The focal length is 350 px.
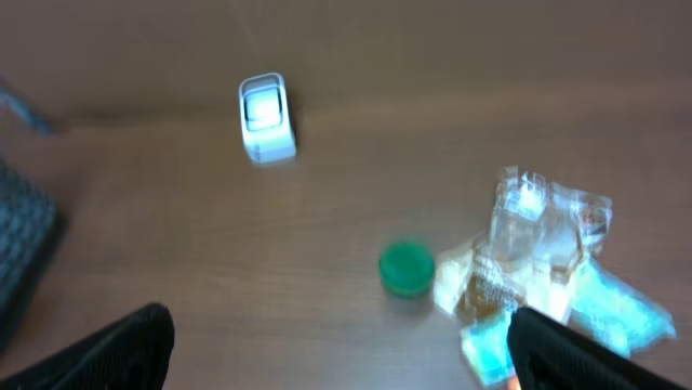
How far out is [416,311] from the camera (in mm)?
455

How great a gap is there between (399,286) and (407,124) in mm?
346

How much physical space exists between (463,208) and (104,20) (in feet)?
2.339

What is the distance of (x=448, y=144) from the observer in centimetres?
60.0

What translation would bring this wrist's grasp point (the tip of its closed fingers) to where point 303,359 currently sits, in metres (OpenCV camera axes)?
(-0.051, 0.179, 0.357)

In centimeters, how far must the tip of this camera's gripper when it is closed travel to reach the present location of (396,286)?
31.6

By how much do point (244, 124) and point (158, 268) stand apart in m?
0.288

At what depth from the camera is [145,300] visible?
55.2 cm

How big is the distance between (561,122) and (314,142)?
0.428 m

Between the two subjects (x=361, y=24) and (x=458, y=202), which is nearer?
(x=458, y=202)

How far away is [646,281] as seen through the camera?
0.417m

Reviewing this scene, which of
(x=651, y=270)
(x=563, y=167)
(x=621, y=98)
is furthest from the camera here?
(x=621, y=98)

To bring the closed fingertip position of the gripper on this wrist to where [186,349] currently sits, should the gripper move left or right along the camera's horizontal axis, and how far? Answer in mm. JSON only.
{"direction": "left", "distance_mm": 221}

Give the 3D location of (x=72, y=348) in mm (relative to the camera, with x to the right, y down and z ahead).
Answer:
(-52, 30, 67)

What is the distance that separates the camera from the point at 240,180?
658 mm

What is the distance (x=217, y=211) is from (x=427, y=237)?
0.366m

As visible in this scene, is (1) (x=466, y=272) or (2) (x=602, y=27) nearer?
(1) (x=466, y=272)

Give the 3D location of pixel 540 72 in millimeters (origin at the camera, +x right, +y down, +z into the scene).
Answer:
(347, -213, 612)

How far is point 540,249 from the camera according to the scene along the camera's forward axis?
0.445 m

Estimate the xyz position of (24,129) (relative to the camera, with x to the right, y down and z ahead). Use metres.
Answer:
(-0.861, -0.172, 0.940)

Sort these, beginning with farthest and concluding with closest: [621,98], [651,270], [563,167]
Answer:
[621,98] > [563,167] > [651,270]

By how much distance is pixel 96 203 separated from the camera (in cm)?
71.0

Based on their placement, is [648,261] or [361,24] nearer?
[648,261]

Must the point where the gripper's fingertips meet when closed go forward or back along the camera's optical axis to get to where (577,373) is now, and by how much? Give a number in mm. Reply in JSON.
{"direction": "back", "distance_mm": 27}

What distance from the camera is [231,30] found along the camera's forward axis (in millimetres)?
620

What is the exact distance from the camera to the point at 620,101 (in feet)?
1.882

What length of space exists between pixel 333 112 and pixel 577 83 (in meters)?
0.445
